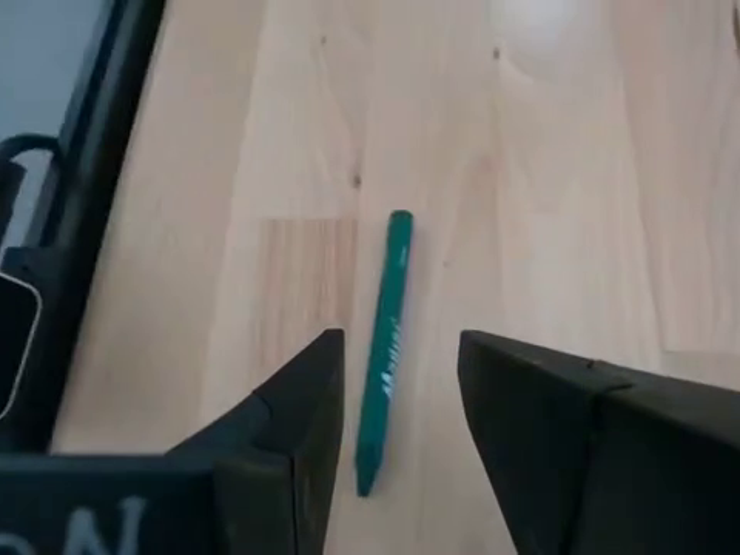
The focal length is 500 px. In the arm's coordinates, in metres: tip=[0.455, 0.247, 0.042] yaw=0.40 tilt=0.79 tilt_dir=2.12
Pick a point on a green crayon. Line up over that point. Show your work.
Green crayon: at (384, 349)
Going straight down, the gripper lands at: (415, 398)
Gap right in the picture: about -0.008 m
Gap up in the picture: about 0.014 m
Picture right, in the arm's axes = (cos(yaw), sin(yaw)) = (cos(0.40), sin(0.40)) = (0.921, 0.389)
Picture up, in the arm's axes = (-sin(yaw), cos(yaw)) = (-0.389, 0.921)
Move = gap right * picture right + gap up * picture up = -0.008 * (0.921, 0.389) + 0.014 * (-0.389, 0.921) = (-0.013, 0.010) m
Goal = tip + move = (0.455, 0.247) + (-0.013, 0.010) = (0.442, 0.257) m
Distance to move = sqrt((-0.013)^2 + 0.010^2) = 0.016 m
Lined up already (within 0.02 m)? 0.016 < 0.02, so yes
